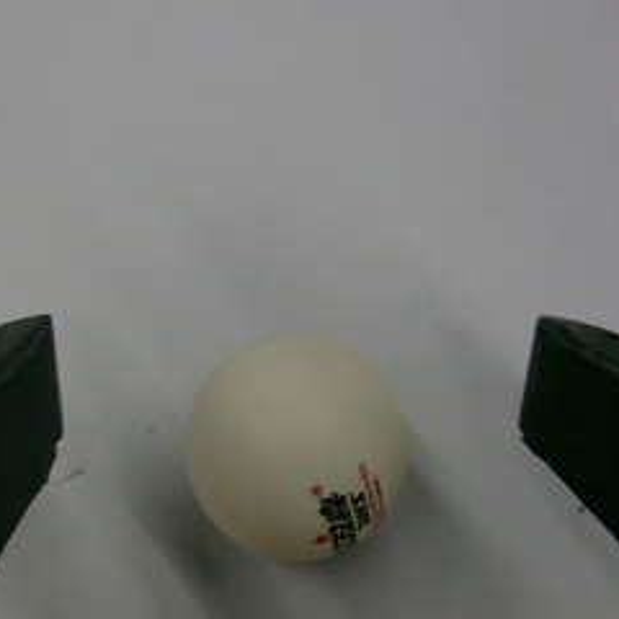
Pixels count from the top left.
Teleop here, how wide is the ping-pong ball at pixel <295, 421> so I can set the jaws? Answer: 0.037 meters or so.
